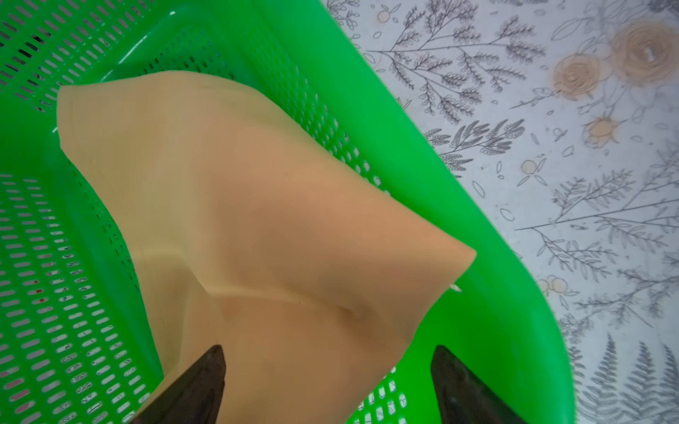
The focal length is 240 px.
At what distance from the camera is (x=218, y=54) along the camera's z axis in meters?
0.192

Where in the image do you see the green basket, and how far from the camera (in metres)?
[459,220], 0.081 metres

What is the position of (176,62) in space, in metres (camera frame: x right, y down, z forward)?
(-0.128, -0.125, 0.197)

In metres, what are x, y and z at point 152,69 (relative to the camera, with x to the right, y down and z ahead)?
(-0.150, -0.121, 0.200)

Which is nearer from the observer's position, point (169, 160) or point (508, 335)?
point (508, 335)

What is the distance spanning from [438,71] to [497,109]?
0.160 ft

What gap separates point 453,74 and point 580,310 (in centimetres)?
17.5

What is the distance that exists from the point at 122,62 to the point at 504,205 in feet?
1.054

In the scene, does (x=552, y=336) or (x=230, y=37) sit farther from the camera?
(x=230, y=37)

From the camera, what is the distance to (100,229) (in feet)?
0.673

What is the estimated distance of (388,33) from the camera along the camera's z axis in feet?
0.594

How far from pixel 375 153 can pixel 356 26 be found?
148 mm

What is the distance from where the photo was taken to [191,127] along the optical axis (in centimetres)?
14.5

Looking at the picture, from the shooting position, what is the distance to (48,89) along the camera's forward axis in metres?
0.189

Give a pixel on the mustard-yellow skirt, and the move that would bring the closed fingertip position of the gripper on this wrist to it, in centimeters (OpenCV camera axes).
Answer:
[257, 220], offset (-4.2, -5.2, 4.7)

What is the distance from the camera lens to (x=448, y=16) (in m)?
0.174

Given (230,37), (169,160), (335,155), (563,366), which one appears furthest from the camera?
(230,37)

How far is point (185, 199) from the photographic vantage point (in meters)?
0.155

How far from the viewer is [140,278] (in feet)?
0.589
